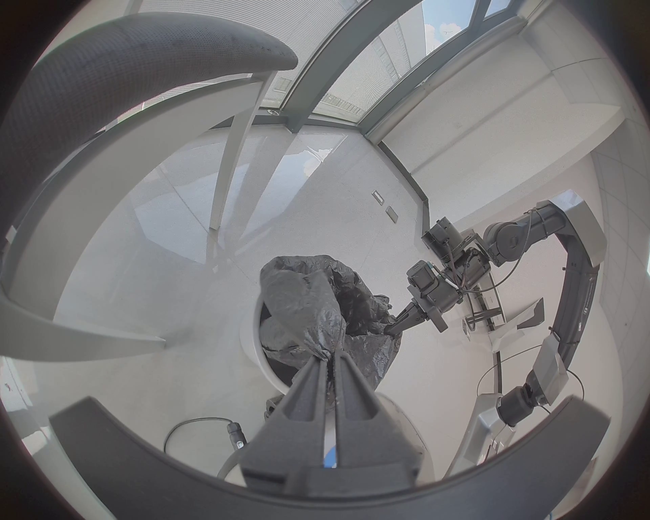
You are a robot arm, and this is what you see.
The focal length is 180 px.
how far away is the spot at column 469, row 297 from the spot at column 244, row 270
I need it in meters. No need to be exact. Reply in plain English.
Going straight from the spot at column 244, row 270 to the spot at column 469, row 297 covers 2.80 m.
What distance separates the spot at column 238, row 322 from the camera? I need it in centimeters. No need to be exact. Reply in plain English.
In this image, the depth of the spot at column 238, row 322 is roughly 39 cm.
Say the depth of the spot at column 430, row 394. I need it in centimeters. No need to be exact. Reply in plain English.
From the lens, the spot at column 430, row 394 is about 75 cm away.
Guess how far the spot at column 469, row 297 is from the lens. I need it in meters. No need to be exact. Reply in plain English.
The spot at column 469, row 297 appears at a camera distance of 2.02 m.
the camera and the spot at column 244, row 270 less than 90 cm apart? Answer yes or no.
yes
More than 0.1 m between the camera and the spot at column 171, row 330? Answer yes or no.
yes
